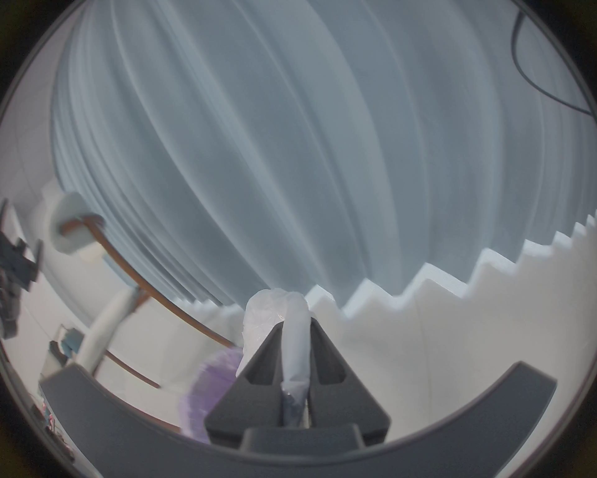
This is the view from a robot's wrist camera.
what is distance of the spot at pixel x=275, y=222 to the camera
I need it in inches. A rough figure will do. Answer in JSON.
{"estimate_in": 18}
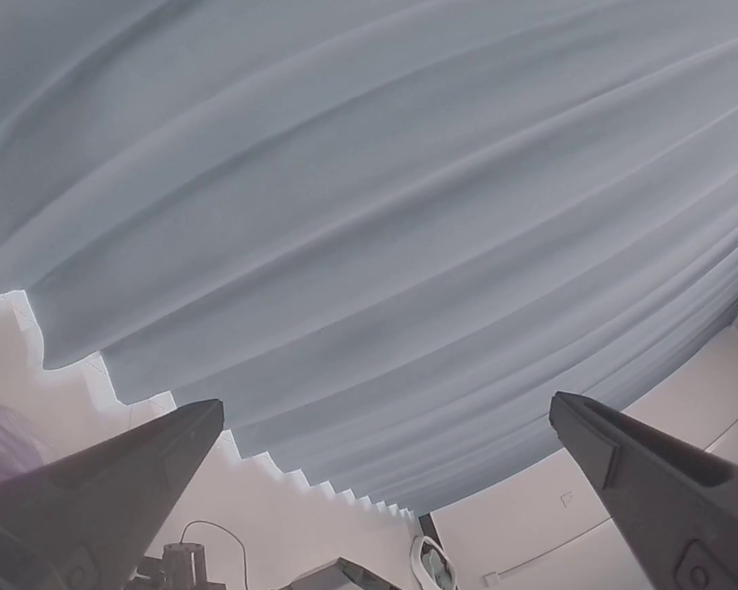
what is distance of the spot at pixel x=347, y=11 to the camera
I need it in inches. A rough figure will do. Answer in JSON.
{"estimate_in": 11}
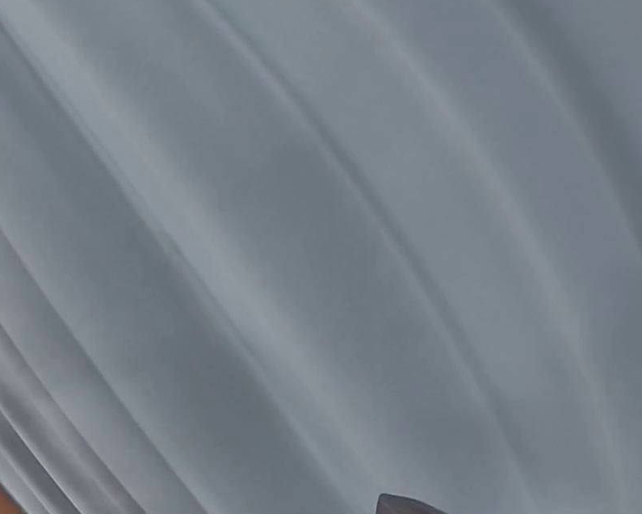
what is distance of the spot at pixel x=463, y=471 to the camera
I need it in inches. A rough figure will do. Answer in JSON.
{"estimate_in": 16}
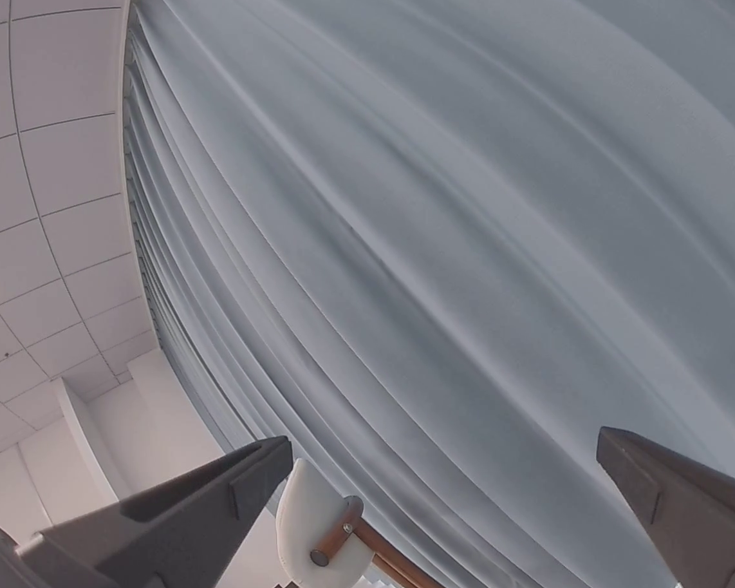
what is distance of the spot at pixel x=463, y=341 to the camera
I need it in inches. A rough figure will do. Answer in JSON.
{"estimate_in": 17}
